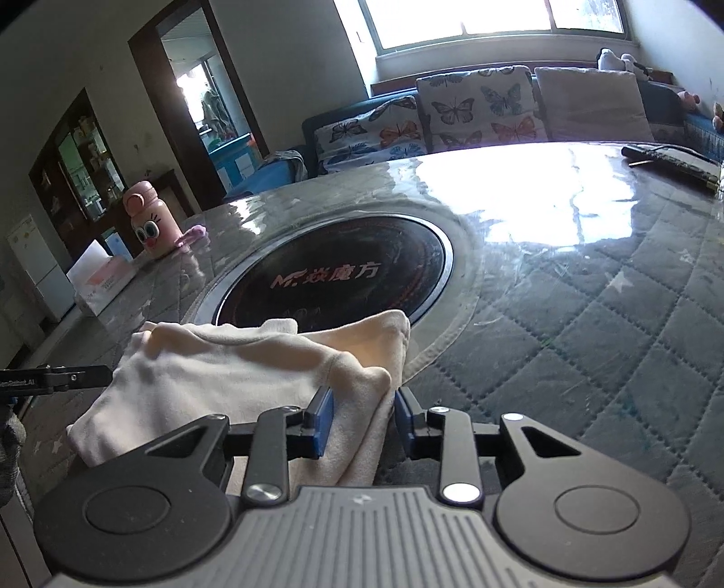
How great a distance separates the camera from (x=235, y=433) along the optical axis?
0.083 meters

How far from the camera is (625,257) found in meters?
0.206

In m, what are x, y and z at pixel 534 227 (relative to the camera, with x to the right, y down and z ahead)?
(0.158, -0.079, 0.272)

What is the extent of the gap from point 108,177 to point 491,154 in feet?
12.504

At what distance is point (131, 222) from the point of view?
20.57 inches

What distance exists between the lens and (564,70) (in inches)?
44.08

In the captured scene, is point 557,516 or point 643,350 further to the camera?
point 643,350

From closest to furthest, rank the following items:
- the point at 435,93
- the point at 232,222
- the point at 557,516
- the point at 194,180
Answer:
the point at 557,516 < the point at 232,222 < the point at 435,93 < the point at 194,180

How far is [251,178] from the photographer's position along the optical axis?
155.6cm

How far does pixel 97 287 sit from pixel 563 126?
6.247ft

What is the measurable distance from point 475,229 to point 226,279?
0.941 ft

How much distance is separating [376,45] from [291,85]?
0.873 m

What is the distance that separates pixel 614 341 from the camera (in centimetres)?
15.9

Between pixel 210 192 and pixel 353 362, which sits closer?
pixel 353 362

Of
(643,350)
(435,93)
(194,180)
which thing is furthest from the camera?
(194,180)

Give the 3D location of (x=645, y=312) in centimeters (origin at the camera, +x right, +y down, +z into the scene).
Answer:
(18.6, -0.1, 16.3)

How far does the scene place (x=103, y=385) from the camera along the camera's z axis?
0.224 metres

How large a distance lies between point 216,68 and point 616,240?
4605 millimetres

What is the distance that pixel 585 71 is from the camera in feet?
3.508

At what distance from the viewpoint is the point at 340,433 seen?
0.501 feet

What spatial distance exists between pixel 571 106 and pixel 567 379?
5.762 feet

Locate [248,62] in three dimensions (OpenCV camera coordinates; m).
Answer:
(-0.739, -1.637, 1.653)

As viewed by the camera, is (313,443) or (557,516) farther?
(313,443)
